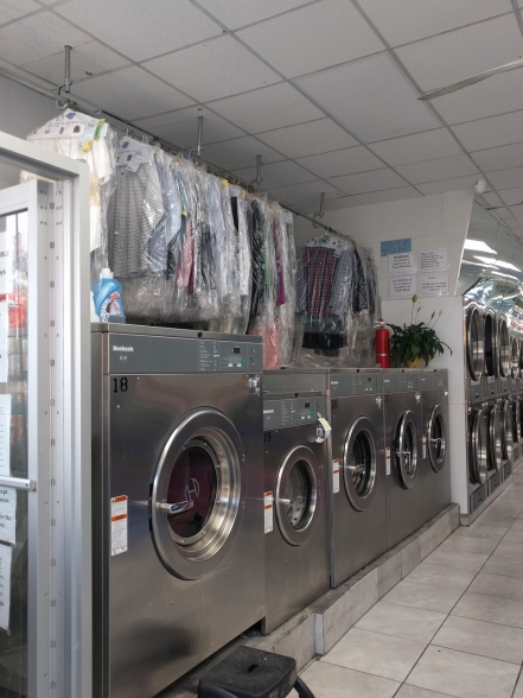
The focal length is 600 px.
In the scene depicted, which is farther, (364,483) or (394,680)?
(364,483)

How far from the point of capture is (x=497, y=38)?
2845mm

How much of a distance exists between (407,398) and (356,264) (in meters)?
1.27

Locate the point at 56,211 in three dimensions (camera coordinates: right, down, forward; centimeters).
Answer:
(-57, -38, 166)

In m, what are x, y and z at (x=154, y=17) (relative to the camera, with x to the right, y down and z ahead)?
(-0.45, -1.41, 2.56)

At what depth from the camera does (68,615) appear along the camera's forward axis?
1.58 m

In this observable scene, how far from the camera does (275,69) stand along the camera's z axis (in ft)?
10.00

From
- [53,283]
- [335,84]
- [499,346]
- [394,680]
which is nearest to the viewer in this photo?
[53,283]

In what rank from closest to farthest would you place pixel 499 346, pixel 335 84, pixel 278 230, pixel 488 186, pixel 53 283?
pixel 53 283
pixel 335 84
pixel 278 230
pixel 488 186
pixel 499 346

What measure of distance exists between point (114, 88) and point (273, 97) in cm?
86

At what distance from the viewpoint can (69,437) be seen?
5.26ft

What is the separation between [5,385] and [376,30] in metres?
2.22

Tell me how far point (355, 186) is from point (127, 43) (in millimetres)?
2638

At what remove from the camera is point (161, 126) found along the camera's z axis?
3.71 metres

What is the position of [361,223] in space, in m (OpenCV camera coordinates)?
(0.91, -1.15, 5.59)

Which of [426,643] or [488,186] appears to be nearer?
[426,643]

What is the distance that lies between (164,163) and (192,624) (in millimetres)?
2043

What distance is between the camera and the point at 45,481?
5.24ft

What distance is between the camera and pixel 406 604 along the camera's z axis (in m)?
3.37

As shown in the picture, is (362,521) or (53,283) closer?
(53,283)

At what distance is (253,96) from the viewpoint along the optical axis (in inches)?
131

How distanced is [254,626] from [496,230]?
4855 mm

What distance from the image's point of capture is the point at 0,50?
9.20 ft
